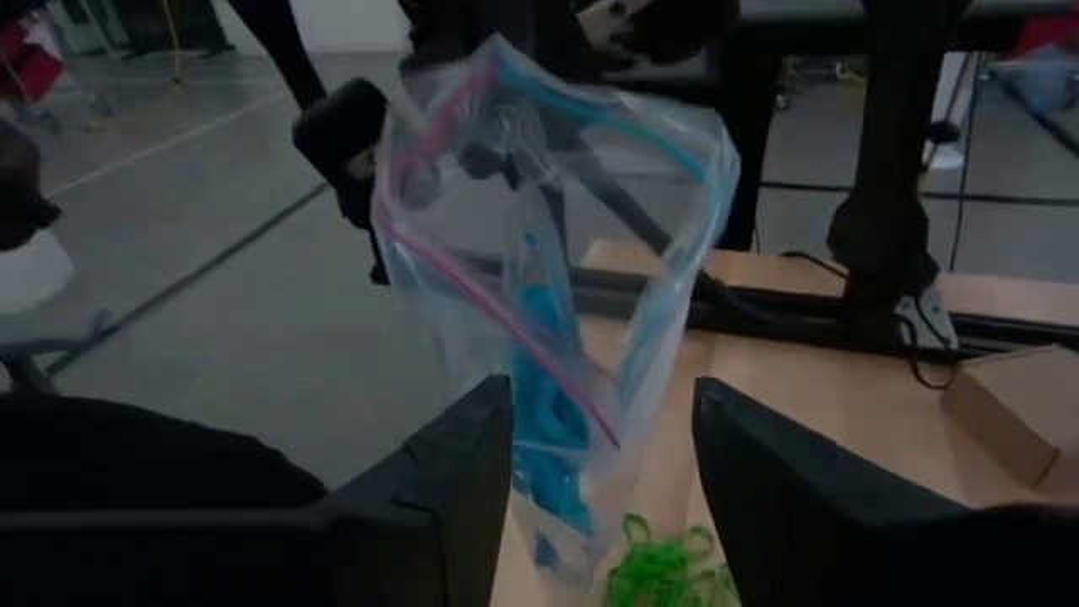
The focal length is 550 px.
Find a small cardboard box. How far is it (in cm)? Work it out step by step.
Location: (1014, 390)
Endpoints: (1010, 353), (1010, 471)
Apparent span = 471 - 353 = 118 px
Actual span ≈ 10.9 cm
Distance = focal length * actual span / apparent span = 550 * 10.9 / 118 = 50.8 cm
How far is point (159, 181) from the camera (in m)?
3.098
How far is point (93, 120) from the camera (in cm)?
390.8
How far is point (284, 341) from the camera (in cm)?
181.3
